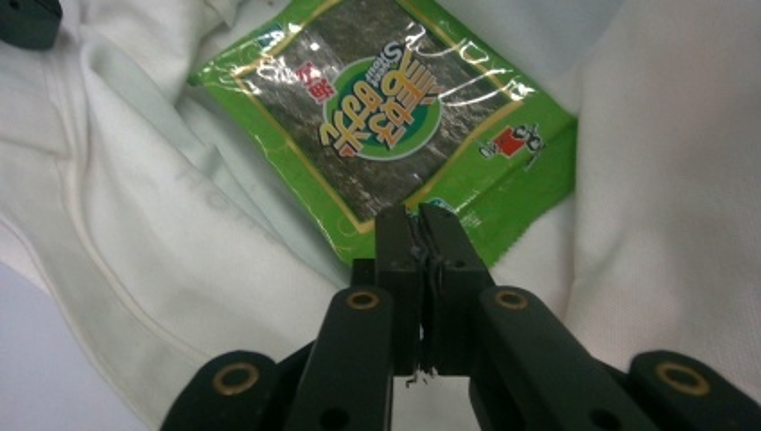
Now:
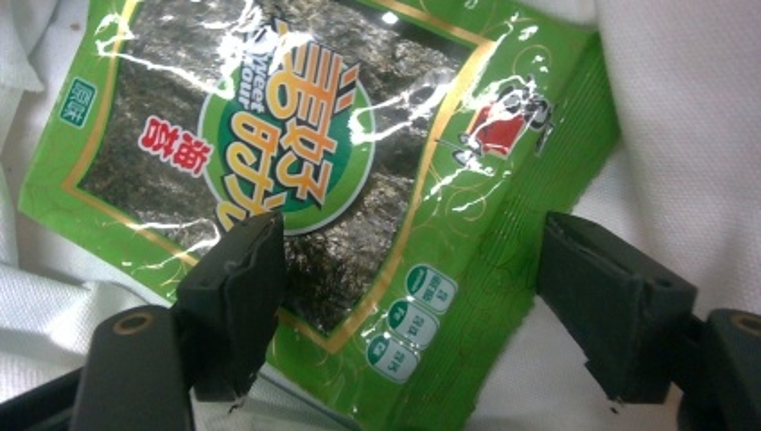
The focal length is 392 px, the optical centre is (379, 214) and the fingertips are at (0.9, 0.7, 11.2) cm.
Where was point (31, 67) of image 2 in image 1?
[235, 10]
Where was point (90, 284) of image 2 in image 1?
[205, 143]
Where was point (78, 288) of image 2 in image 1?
[199, 141]
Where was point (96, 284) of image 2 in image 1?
[210, 144]
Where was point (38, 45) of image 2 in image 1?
[243, 3]
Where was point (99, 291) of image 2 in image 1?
[212, 149]
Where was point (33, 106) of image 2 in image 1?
[220, 32]
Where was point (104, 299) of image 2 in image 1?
[212, 156]
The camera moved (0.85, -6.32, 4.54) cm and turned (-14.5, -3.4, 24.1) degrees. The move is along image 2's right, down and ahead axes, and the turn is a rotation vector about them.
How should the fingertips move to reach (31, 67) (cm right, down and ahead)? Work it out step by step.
Same point in image 1: (235, 10)
Lens distortion: small
With the camera's turn undone = (235, 10) rotated by (14.5, 3.4, -24.1) degrees = (139, -37)
Parallax in x = 139 - 31 = 108 px
Pixels from centre = 139 - 379 = -240 px
Depth = (focal length × move right - pixels from centre × move ahead) / parallax = (392 × 0.85 - (-240) × 4.54) / 108 = (333.2 - (-1089.6)) / 108 = 1422.8 / 108 = 13.2 cm
Right of the camera ≈ -11.9 cm
Down from the camera ≈ -5.0 cm
Offset = (right, down, depth) - fingertips = (-11.9, -5.0, 13.2) - (0.9, 0.7, 11.2) = (-12.8, -5.7, 2.0) cm
Would closing now pinch that exact spot? no
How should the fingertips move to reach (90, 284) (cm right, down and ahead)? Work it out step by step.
Same point in image 1: (205, 143)
Lens distortion: small
With the camera's turn undone = (205, 143) rotated by (14.5, 3.4, -24.1) degrees = (188, 118)
Parallax in y = 118 - 284 = -166 px
Pixels from centre = 118 - 214 = -96 px
Depth = (focal length × move down - pixels from centre × move ahead) / parallax = (392 × (-6.32) - (-96) × 4.54) / (-166) = (-2477.44 - (-435.84)) / (-166) = -2041.6 / (-166) = 12.3 cm
Right of the camera = (x - centre x) × depth / focal length = (90 - 379) × 12.3 / 392 = -9.1 cm
Down from the camera = (y - centre y) × depth / focal length = (284 - 214) × 12.3 / 392 = 2.2 cm
Offset = (right, down, depth) - fingertips = (-9.1, 2.2, 12.3) - (0.9, 0.7, 11.2) = (-10.0, 1.5, 1.1) cm
Would closing now pinch that exact spot? no
